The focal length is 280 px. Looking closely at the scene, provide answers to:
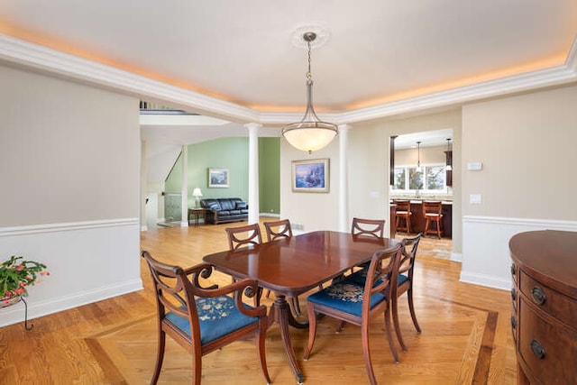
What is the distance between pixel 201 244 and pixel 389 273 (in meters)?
4.53

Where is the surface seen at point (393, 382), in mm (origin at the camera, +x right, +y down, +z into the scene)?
(656, 1188, 1719)

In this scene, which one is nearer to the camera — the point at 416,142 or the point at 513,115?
the point at 513,115

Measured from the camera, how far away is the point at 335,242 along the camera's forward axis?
2654mm

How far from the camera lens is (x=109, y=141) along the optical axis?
297cm

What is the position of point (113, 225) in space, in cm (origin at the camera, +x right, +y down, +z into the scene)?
(-192, 37, 302)

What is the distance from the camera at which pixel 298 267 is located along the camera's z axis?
1874mm

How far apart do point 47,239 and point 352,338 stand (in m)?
2.92

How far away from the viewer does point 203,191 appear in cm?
993

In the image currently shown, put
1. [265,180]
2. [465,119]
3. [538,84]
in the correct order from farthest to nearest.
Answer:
[265,180]
[465,119]
[538,84]

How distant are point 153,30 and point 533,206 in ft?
13.9

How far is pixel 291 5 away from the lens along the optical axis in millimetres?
1934

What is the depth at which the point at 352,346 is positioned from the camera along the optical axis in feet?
6.89

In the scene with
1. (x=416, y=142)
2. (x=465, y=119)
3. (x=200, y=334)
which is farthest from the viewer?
(x=416, y=142)

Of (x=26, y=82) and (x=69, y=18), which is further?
(x=26, y=82)

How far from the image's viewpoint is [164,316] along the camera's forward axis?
166cm

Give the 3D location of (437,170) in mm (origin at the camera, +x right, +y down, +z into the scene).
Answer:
(4348, -631, 8023)

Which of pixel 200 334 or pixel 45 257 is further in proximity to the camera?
pixel 45 257

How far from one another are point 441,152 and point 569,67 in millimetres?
5604

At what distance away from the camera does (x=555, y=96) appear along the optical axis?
2994mm

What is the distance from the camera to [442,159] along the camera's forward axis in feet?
26.2

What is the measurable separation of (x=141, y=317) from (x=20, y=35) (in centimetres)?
265

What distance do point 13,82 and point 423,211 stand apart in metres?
6.74
